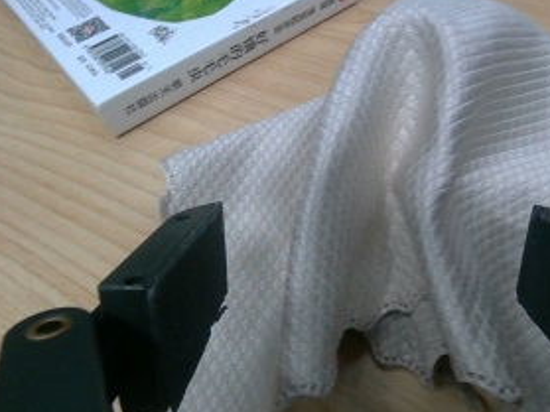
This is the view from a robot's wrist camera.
Input: How big is the depth gap between the spot at pixel (152, 73) and the spot at pixel (284, 365)? Use centimetres. Digits only.
Output: 7.8
Input: How big is the depth gap between the spot at pixel (14, 69) and the spot at pixel (474, 409)? Use centimetres. Digits only.
Output: 11.3
Input: How big is the depth gap between the glossy book seen at (180, 26) and the spot at pixel (411, 105)? Use centimetres. Digits only.
Output: 8.1
Input: Camera distance of the spot at pixel (302, 247)? Use centimetres. Digits only.
Output: 9.4
Input: depth of the spot at pixel (204, 375)
Use centimetres. Digits only.
Output: 10.9
Input: Not the pixel distance, the real one: how far is the glossy book seen at (180, 26) from the spot at pixel (14, 69)? Use centimetres. Digits only.
Output: 8.4
